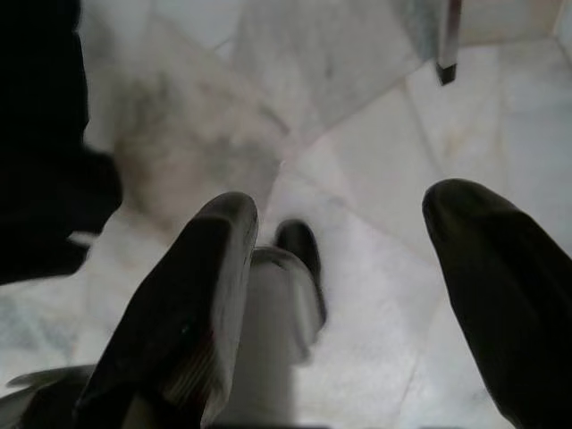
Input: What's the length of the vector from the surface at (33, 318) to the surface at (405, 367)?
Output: About 25.1 inches.
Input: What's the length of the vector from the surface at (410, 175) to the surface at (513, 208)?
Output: About 19.9 inches.
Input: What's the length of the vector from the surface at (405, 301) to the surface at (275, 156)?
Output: About 12.2 inches.
